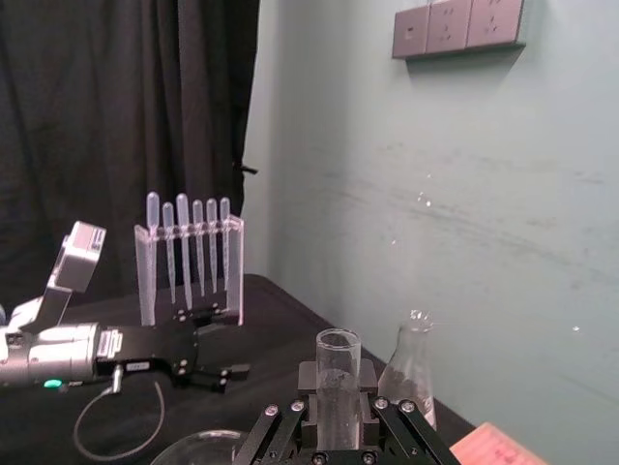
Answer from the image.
(1) Say the depth of point (387, 326). Report lengths in millimetres.
Solution: ~967mm.
(2) Point (292, 384) nearer to the lens than point (252, 263)?
Solution: Yes.
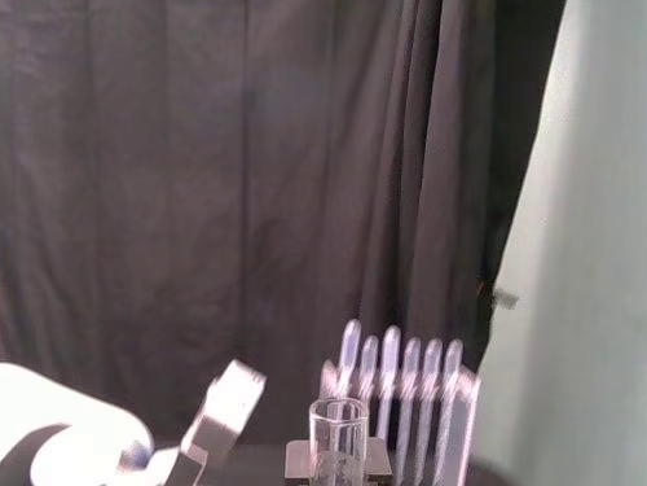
(3) Say the depth of point (299, 140). Report lengths in millimetres.
Solution: ~1161mm.
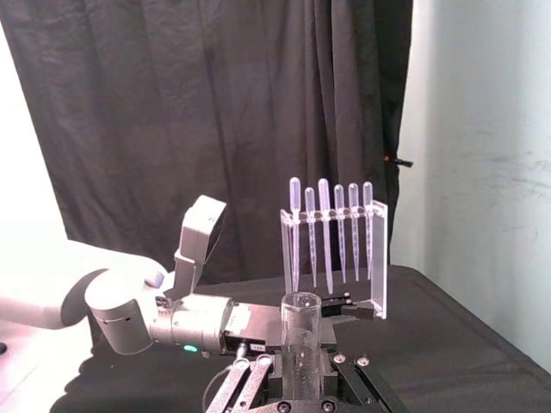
(4) Say the depth of point (196, 83). Report lengths in millimetres.
Solution: ~1108mm.
